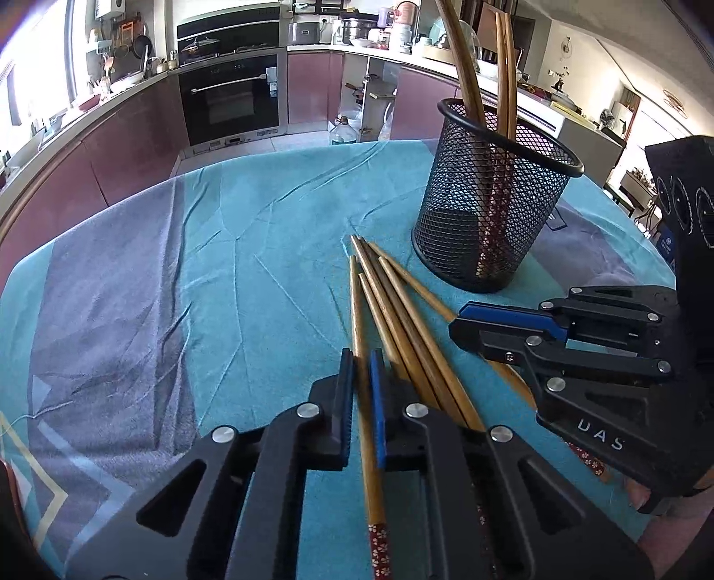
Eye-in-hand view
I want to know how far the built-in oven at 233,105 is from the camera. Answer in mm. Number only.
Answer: 1566
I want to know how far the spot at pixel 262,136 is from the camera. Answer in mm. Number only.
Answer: 1881
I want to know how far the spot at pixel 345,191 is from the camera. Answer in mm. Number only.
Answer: 210
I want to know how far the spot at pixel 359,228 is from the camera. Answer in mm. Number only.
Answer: 185
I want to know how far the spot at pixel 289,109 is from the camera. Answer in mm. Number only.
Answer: 1795
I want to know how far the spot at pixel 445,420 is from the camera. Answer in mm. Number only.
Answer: 74
